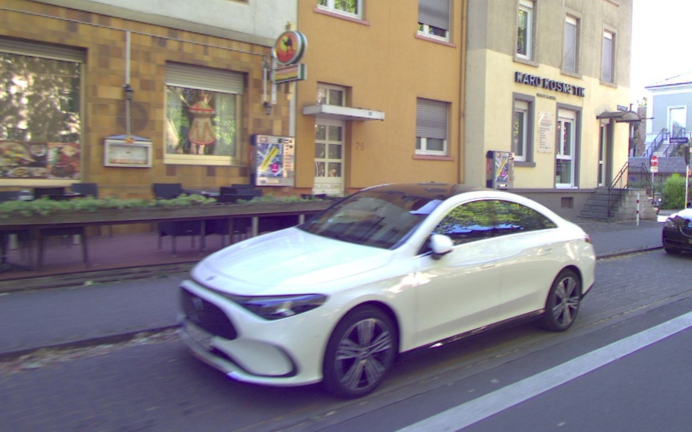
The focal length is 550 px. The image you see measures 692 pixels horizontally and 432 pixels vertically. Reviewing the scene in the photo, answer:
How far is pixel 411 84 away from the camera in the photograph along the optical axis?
14.1 metres

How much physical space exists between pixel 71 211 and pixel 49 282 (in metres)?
0.80

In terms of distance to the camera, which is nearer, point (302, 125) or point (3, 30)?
point (3, 30)

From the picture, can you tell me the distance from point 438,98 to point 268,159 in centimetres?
589

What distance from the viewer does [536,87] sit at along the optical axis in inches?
643

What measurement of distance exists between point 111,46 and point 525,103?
461 inches

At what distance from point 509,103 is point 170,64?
31.4 ft

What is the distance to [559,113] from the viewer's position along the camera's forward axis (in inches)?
681

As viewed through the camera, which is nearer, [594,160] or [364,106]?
[364,106]

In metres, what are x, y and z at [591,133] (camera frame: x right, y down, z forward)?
(8.49, -2.77, 18.55)

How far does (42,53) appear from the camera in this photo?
9131 millimetres

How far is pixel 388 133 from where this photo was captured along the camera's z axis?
1373 centimetres

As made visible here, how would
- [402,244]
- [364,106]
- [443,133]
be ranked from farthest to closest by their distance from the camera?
[443,133] > [364,106] > [402,244]

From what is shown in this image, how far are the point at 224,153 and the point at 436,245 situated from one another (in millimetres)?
7720

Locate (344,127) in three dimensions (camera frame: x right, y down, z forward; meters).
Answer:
(-0.02, -2.07, 13.19)

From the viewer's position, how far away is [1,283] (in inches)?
242

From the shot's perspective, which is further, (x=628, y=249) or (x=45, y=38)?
(x=628, y=249)

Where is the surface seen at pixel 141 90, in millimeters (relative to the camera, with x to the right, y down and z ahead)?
(-3679, -2185, 9896)

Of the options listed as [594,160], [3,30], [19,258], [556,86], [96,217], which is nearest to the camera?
[96,217]

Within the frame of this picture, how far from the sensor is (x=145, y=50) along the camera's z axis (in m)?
9.92

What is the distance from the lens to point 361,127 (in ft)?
43.1

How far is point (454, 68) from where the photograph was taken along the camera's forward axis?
1509 cm

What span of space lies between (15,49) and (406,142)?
344 inches
